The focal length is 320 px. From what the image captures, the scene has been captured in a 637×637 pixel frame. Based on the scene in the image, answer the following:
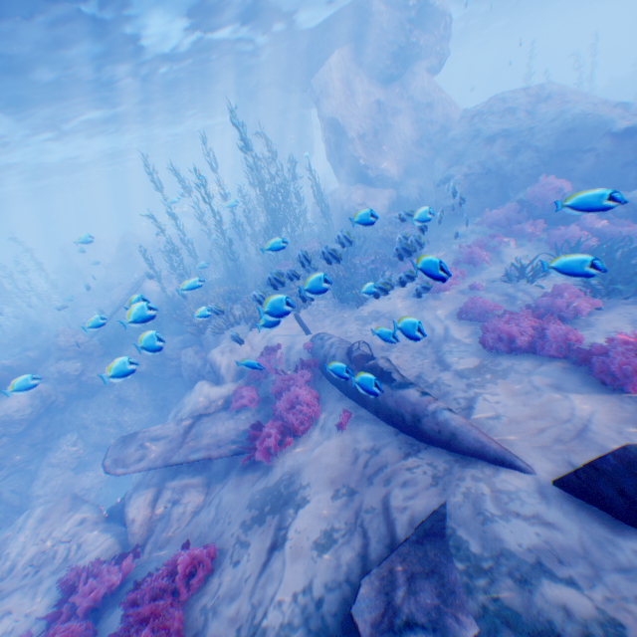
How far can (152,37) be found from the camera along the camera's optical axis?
49.5 feet

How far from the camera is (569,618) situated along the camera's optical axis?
2.59m

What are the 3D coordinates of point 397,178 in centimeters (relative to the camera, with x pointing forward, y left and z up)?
(2020, -502, 887)

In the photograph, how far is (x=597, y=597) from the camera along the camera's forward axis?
2.63 metres

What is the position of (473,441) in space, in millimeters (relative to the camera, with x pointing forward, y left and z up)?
(4762, -2314, -1838)

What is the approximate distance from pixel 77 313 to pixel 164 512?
2470cm

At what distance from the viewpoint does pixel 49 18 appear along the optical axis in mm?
11469

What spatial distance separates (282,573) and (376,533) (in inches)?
55.1

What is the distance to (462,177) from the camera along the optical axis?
16.4 metres

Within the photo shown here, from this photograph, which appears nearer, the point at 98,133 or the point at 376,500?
the point at 376,500

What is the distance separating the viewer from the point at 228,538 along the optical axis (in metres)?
5.60

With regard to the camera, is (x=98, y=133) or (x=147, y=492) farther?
(x=98, y=133)

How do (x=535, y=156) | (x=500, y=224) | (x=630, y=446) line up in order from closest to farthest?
(x=630, y=446)
(x=500, y=224)
(x=535, y=156)

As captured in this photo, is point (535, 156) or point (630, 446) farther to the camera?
point (535, 156)

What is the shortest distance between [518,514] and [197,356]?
42.0 feet

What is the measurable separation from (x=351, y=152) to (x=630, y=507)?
64.6 ft

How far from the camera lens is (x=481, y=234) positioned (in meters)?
14.0

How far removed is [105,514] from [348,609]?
29.8 ft

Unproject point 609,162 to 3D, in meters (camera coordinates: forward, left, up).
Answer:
(12.27, -11.22, 6.00)

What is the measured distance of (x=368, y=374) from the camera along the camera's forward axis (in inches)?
191

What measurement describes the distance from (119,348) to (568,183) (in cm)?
2222

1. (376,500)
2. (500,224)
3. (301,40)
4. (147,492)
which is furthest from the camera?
(301,40)

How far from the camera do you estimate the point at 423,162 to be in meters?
20.6
